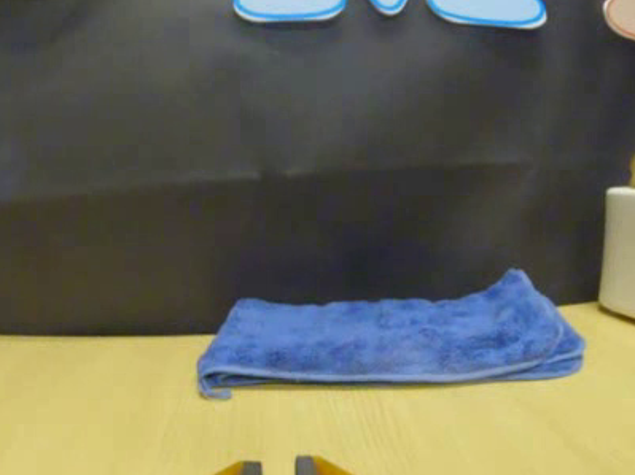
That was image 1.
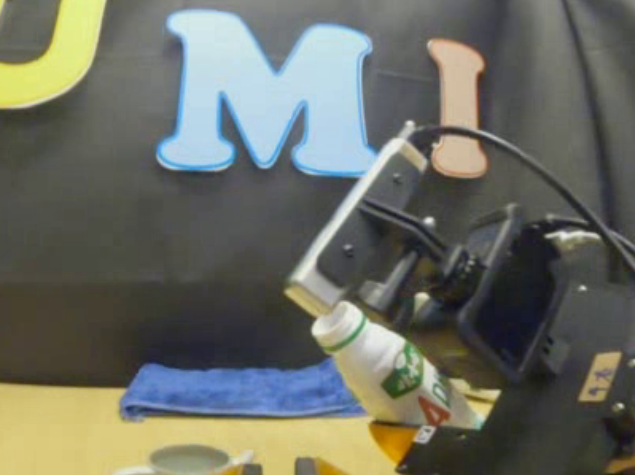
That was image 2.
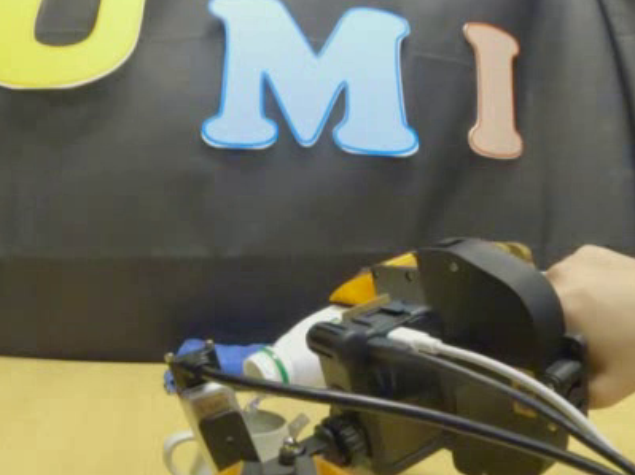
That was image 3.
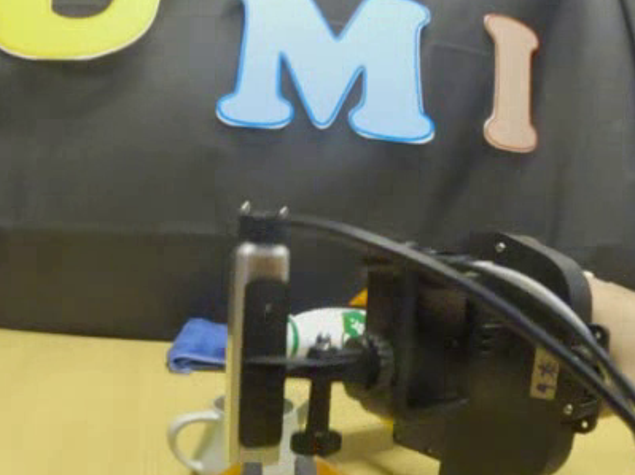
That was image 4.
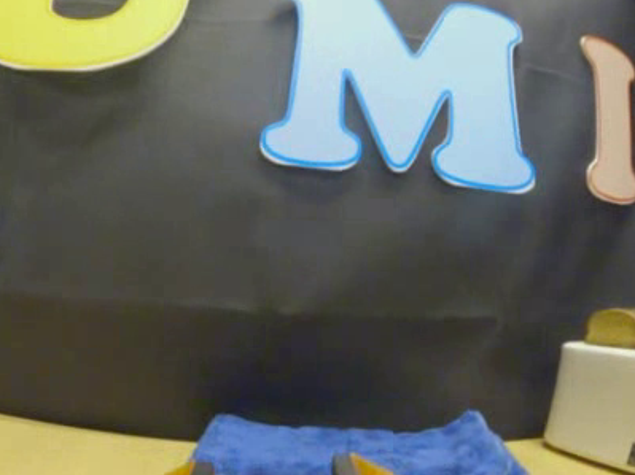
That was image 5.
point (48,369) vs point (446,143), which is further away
point (446,143)

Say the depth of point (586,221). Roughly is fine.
69 cm

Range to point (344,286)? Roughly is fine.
60 cm

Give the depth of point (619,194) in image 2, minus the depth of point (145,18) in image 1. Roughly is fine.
45 cm

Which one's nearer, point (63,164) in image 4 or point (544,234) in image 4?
point (63,164) in image 4

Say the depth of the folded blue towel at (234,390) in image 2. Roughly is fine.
68 cm

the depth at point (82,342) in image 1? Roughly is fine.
55 cm

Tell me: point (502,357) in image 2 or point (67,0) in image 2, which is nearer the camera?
point (502,357) in image 2

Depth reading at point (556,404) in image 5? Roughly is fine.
64 cm

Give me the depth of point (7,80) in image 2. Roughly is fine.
69 cm

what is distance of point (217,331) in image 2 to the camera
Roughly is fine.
79 cm

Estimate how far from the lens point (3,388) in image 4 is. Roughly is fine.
47 cm

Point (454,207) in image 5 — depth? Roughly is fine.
64 cm

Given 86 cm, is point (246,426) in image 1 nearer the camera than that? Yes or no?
yes

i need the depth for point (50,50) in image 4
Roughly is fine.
71 cm

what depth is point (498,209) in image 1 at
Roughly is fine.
58 cm

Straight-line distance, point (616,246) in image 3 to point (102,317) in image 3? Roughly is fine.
102 cm

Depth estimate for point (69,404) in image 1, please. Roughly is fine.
38 cm

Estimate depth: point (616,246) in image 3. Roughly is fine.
97 cm

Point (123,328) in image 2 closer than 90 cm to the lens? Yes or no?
yes

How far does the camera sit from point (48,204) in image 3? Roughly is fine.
73 cm

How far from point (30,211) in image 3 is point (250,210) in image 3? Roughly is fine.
36 cm

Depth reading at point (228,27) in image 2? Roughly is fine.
83 cm

